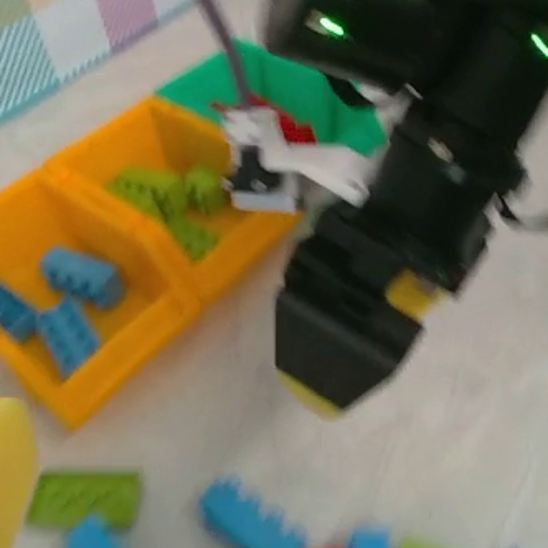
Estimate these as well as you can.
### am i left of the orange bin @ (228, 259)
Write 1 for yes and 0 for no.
0

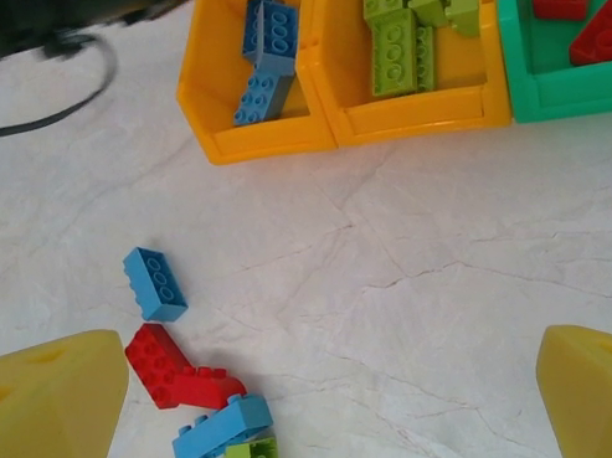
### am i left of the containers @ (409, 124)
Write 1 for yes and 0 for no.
1

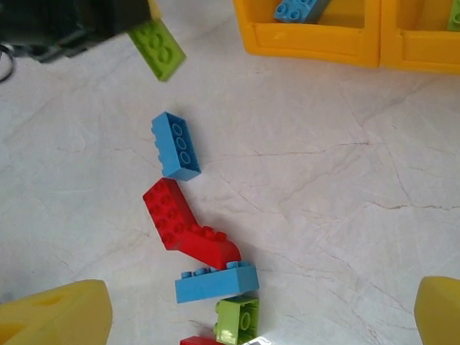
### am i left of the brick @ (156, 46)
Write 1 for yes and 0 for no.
0

